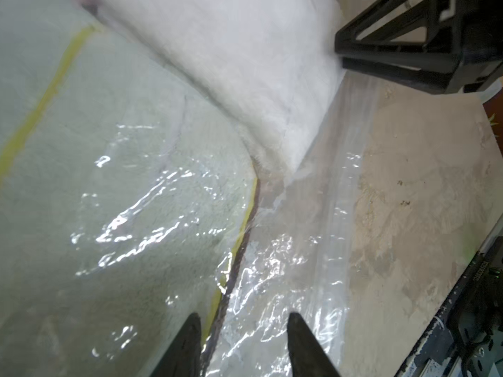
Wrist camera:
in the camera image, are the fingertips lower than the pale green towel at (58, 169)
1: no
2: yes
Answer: 2
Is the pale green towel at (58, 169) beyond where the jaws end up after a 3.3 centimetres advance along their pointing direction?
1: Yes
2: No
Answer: 2
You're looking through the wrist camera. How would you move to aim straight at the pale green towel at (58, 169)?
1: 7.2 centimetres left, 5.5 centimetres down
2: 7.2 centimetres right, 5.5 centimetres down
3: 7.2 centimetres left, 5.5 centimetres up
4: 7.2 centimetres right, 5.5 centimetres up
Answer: 3
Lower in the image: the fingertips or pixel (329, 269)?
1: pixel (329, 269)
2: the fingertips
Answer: 2
